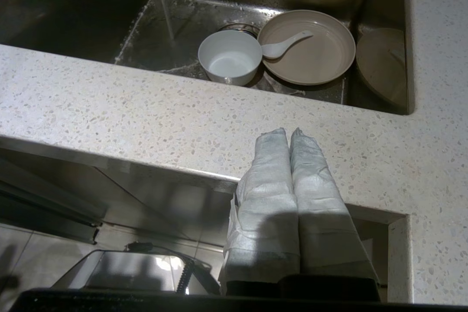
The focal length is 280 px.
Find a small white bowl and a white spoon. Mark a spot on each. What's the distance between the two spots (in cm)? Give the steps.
Small white bowl: at (230, 51), depth: about 57.3 cm
White spoon: at (274, 50), depth: about 58.0 cm
Offset in the image plane: about 9.2 cm
Depth offset = 58.0 - 57.3 = 0.7 cm
Straight-line distance = sqrt(offset in the image plane^2 + depth offset^2) = sqrt(9.2^2 + 0.7^2) = 9.2 cm
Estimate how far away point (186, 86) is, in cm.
28.6
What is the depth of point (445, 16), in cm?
32.9
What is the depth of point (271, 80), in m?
0.568
